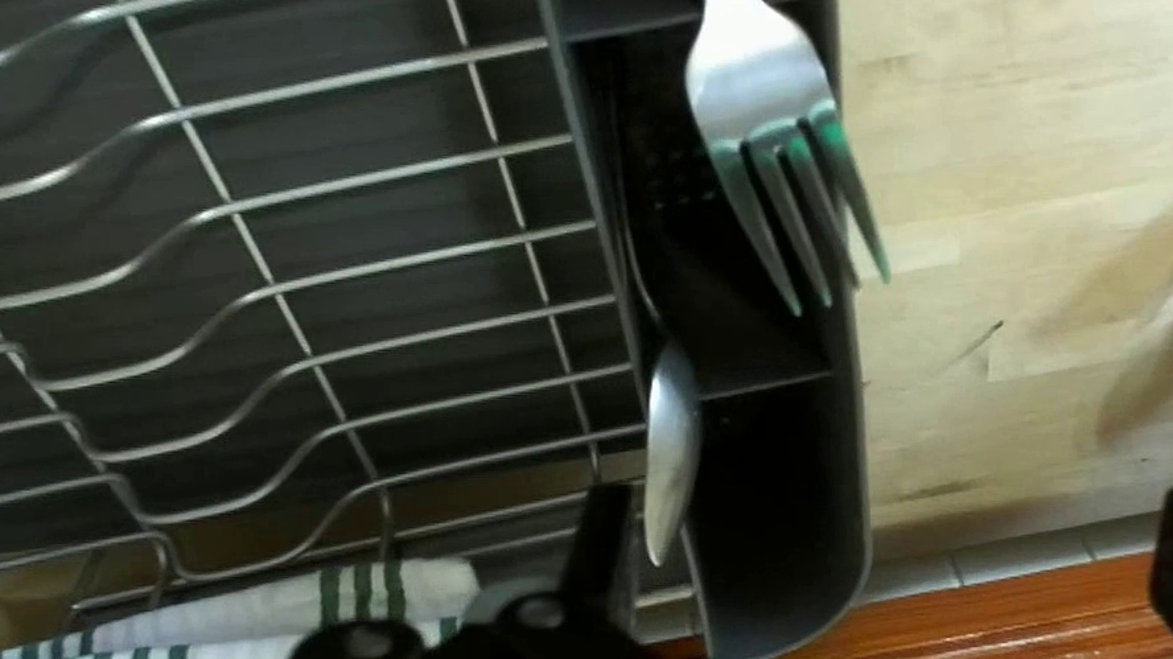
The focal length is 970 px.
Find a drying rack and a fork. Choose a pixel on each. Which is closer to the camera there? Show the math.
Drying rack: pixel (258, 210), depth ≈ 30.9 cm
Fork: pixel (762, 102), depth ≈ 19.0 cm
Compare the depths: 19.0 < 30.9
Closer to the camera: fork
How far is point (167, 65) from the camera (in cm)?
27.9
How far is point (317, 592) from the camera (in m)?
0.339
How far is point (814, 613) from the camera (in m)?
0.311
